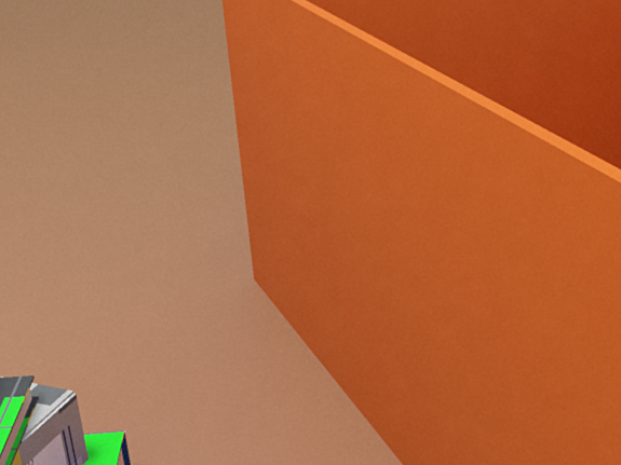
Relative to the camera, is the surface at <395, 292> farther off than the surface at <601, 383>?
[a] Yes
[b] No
a
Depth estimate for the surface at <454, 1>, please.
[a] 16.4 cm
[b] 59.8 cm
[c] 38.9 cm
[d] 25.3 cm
b
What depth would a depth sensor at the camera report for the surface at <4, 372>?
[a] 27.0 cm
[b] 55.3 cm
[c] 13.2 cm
b
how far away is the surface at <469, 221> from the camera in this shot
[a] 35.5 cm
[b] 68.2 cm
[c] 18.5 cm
a
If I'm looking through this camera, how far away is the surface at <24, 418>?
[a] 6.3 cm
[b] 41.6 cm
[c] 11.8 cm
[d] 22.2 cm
b
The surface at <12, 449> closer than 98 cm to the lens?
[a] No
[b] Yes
b
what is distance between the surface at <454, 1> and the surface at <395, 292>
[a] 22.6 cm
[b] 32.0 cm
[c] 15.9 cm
a
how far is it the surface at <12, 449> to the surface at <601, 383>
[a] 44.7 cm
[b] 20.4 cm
b
